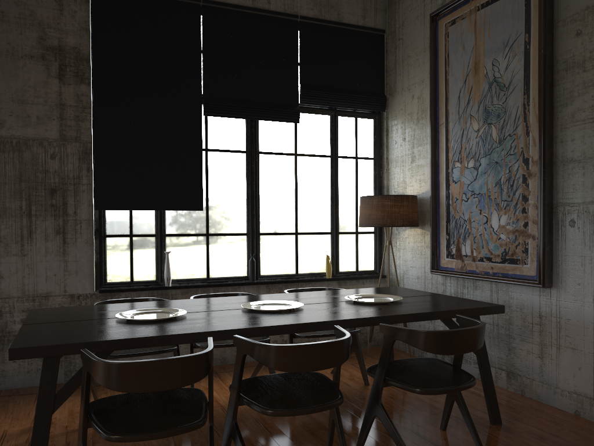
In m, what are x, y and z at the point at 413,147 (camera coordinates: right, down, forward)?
(1.51, -1.19, 6.65)

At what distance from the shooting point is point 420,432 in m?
4.18

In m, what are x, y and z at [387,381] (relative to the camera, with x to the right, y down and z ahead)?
(0.64, 1.01, 3.65)

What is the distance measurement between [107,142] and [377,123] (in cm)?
360

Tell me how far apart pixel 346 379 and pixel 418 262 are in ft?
6.11

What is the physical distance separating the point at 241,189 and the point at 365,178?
1813 millimetres

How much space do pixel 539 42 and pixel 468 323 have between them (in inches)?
107

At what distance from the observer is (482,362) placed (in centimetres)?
435

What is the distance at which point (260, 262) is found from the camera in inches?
259

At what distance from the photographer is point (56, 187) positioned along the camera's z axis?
5.55 meters

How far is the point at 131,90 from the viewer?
585 cm

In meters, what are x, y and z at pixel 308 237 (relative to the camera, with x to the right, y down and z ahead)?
(0.16, -0.02, 6.85)

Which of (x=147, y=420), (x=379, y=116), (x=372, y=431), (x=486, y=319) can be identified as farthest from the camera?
(x=379, y=116)

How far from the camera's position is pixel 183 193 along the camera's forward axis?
20.0 feet

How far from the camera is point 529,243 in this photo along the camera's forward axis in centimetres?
490

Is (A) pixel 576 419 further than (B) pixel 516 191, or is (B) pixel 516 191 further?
(B) pixel 516 191

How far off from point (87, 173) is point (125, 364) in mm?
3613

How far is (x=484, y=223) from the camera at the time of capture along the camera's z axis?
5445 mm

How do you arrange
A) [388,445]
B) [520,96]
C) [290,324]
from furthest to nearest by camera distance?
[520,96]
[388,445]
[290,324]

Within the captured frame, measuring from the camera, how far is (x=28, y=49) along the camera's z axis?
17.8ft

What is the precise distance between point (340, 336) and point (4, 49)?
4.64 metres

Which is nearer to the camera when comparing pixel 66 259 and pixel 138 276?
pixel 66 259

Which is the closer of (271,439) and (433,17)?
(271,439)
